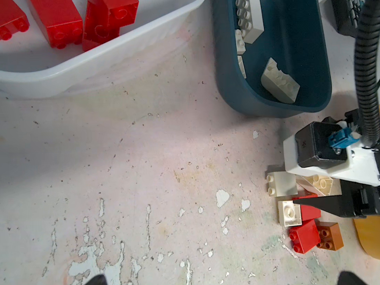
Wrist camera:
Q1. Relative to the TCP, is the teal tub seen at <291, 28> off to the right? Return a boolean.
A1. true

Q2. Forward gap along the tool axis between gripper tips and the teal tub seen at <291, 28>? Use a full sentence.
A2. Only counting the approach direction, the teal tub seen at <291, 28> is forward of the fingertip plane by 37.7 centimeters.

